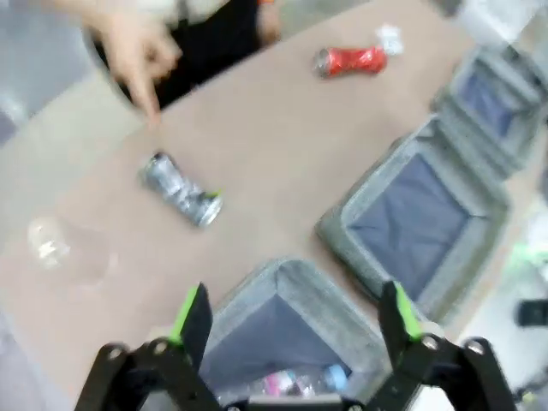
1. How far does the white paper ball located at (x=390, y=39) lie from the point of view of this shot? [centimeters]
55.1 centimeters
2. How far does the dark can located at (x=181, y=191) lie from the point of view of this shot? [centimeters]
37.8 centimeters
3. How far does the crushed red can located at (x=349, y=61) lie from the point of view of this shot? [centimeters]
48.9 centimeters
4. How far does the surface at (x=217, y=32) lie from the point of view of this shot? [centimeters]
49.2 centimeters
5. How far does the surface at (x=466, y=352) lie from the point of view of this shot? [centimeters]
8.3 centimeters
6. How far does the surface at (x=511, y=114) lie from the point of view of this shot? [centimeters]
59.2 centimeters
